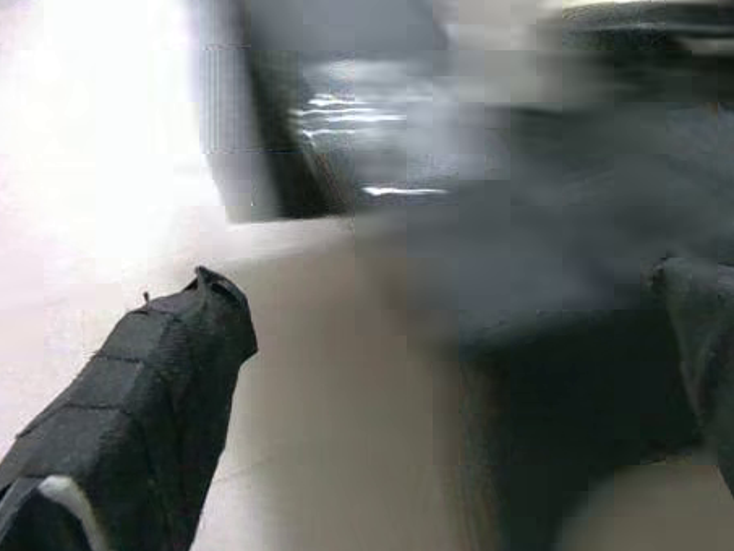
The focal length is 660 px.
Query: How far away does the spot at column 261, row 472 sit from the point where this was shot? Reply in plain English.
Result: I'd estimate 84.5cm.
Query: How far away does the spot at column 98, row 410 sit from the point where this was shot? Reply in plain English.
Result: I'd estimate 6.9cm.
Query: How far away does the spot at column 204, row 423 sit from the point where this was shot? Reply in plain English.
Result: I'd estimate 8.8cm.
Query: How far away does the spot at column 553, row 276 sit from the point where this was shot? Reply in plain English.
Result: I'd estimate 21.5cm.
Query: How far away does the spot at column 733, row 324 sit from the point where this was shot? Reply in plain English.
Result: I'd estimate 8.2cm.
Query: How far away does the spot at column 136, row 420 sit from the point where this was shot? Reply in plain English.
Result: I'd estimate 7.0cm.
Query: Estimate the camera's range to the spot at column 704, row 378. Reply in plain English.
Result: 8.9cm.
